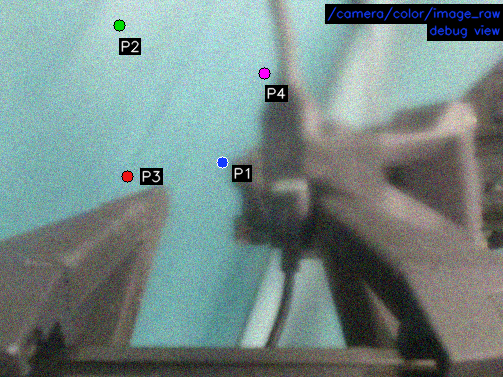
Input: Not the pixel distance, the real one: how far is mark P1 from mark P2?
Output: 6.1 in
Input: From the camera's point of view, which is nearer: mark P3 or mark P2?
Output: mark P2
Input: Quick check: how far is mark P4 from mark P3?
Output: 5.9 in
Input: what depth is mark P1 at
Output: 15.9 in
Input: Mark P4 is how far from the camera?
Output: 16.0 in
